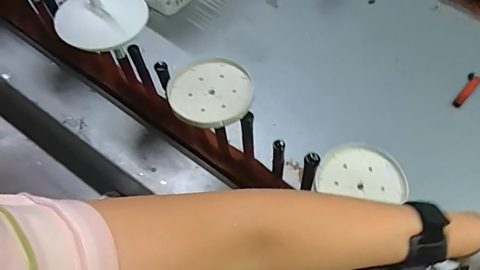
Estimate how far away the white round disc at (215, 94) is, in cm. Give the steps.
Edges: (166, 94), (253, 94)
Actual span: about 11.7 cm
Span in the image = 253 - 166 = 87 px
Focal length: about 380 px
Depth = focal length * actual span / span in the image = 380 * 11.7 / 87 = 51.1 cm
